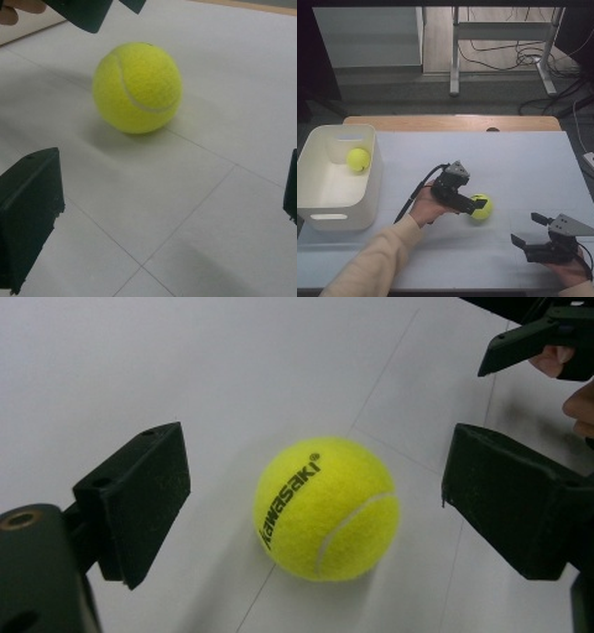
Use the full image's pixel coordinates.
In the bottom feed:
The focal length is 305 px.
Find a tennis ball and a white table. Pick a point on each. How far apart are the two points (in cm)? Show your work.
Tennis ball: at (326, 507), depth ≈ 11.4 cm
White table: at (141, 369), depth ≈ 20.6 cm
Offset in the image plane ≈ 14.2 cm
Depth offset = 20.6 - 11.4 = 9.2 cm
Straight-line distance = √(offset in the image plane² + depth offset²) = √(14.2² + 9.2²) = 16.9 cm
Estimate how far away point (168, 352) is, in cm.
21.9
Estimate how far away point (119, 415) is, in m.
0.185
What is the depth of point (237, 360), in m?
0.229
